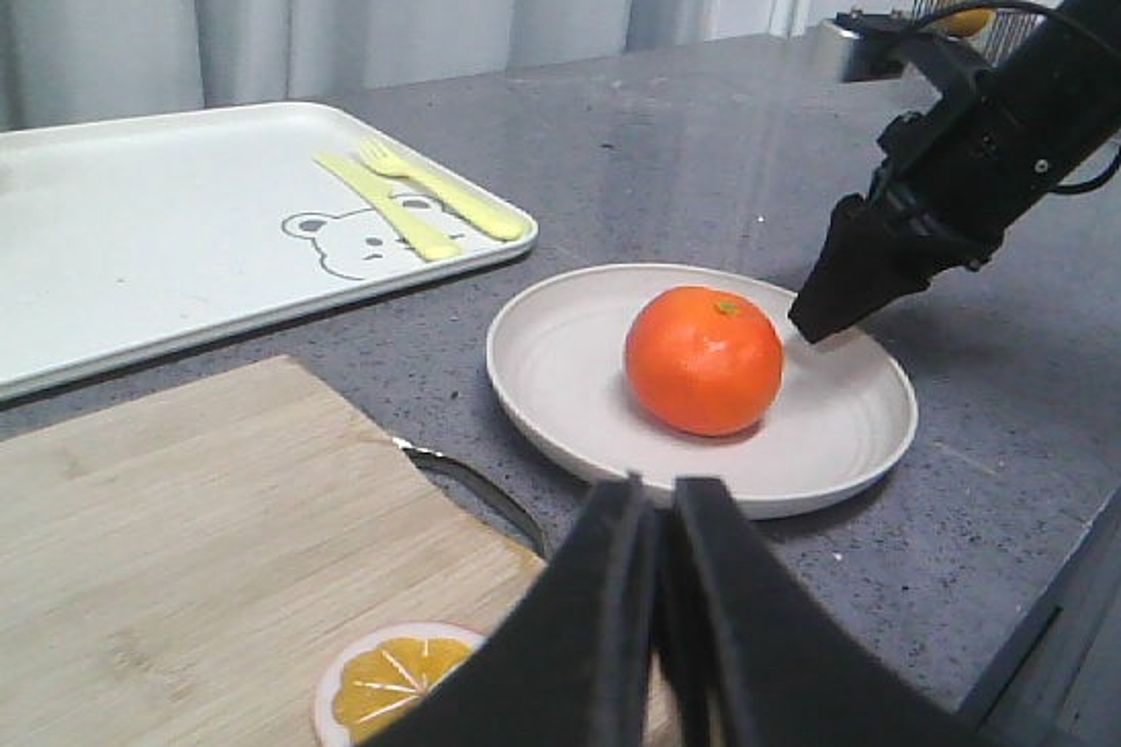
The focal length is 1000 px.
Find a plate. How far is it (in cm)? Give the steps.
Location: (839, 426)
Edge pixels: (487, 358), (916, 420)
Span in pixels = √((916 - 487)² + (420 - 358)²) = 433 px
True span ≈ 19.3 cm
Depth = focal length · true span / span in pixels = 1000 · 19.3 / 433 = 44.6 cm
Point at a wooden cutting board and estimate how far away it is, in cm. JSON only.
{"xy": [211, 531], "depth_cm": 34.1}
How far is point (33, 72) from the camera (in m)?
0.669
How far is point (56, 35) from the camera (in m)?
0.664
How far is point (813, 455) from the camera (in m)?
0.446
